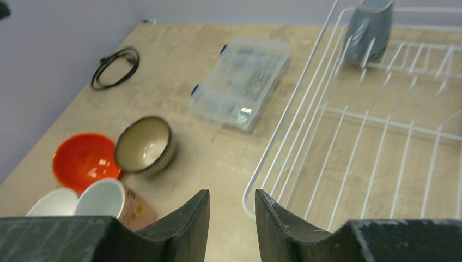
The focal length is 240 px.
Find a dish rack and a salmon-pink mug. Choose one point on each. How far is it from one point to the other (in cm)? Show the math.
Dish rack: at (361, 159), depth ≈ 34.9 cm
Salmon-pink mug: at (108, 198), depth ≈ 34.8 cm
Offset in the image plane ≈ 38.1 cm
Depth offset = 34.9 - 34.8 = 0.1 cm
Total distance = √(offset in the image plane² + depth offset²) = √(38.1² + 0.1²) = 38.1 cm
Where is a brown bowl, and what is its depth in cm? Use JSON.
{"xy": [145, 146], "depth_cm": 46.0}
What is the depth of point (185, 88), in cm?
54.5
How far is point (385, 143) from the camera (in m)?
0.350
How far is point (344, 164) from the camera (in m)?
0.353
